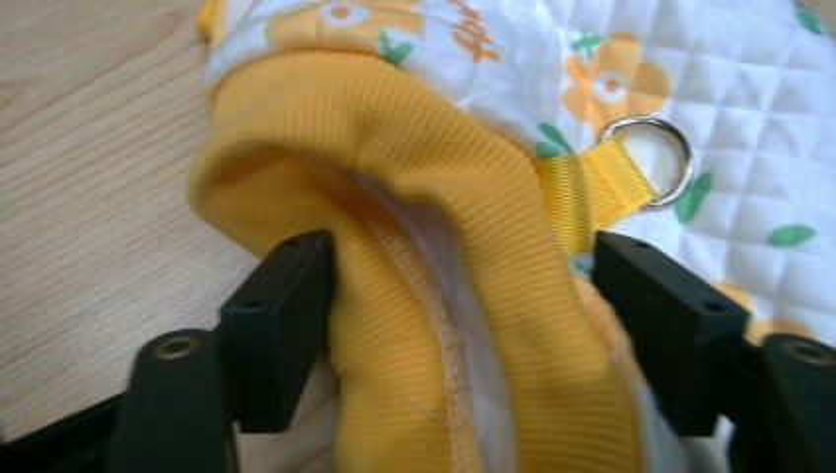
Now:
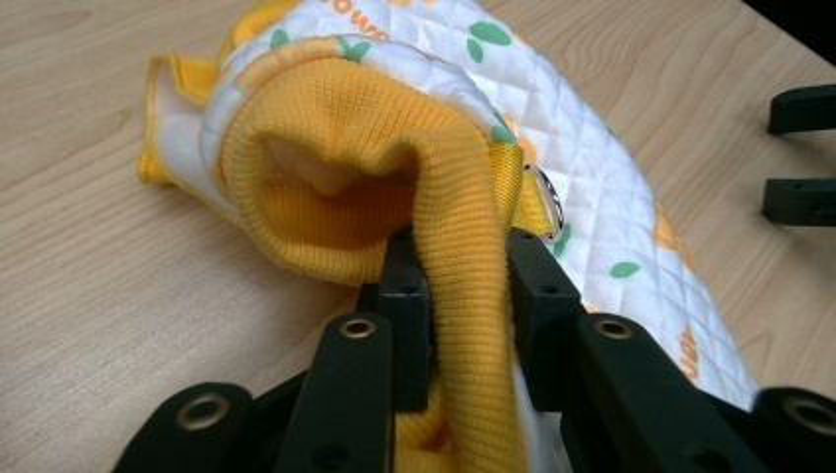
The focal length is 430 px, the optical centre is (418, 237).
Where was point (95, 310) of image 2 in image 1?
[140, 252]
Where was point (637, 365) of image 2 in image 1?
on the gripper
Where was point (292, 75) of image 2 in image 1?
moved
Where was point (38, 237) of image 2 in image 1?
[81, 162]
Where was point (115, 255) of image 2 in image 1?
[163, 187]
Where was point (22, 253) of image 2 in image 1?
[65, 180]
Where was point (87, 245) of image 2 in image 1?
[133, 174]
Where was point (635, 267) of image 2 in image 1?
moved
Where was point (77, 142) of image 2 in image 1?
[125, 51]
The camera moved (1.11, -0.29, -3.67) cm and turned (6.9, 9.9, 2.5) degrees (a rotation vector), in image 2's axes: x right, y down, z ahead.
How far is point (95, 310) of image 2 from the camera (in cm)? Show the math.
Match in image 1: (140, 252)
Lens distortion: small
Without the rotation = (140, 252) rotated by (-6.9, -9.9, -2.5) degrees = (17, 326)
Disparity in x = 17 − 95 = -78 px
Pixels from centre = 17 − 418 = -401 px
Depth = (focal length × move right − pixels from centre × move ahead) ÷ disparity = (430 × 1.11 − (-401) × (-3.67)) ÷ (-78) = (477.3 − 1471.67) ÷ (-78) = -994.37 ÷ (-78) = 12.7 cm
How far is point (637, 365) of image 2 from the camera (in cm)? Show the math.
Match in image 1: it moves with the camera, so can't triangulate
Estimated depth ≈ 6.2 cm
